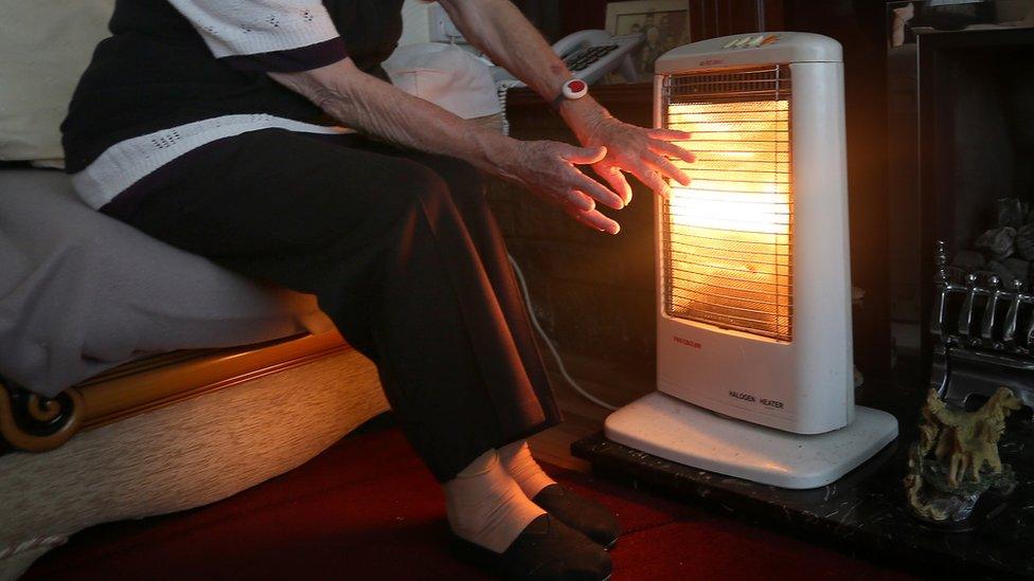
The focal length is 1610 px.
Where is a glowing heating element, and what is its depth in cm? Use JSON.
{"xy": [732, 217], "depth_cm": 207.5}
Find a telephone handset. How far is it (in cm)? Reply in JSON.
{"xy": [589, 56], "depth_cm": 262.5}
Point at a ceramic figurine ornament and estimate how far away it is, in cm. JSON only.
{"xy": [958, 458], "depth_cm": 191.0}
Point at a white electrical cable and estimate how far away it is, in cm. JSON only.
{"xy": [549, 342], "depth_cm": 265.8}
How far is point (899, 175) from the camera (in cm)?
231.4
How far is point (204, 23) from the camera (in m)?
1.98
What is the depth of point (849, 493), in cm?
201.6
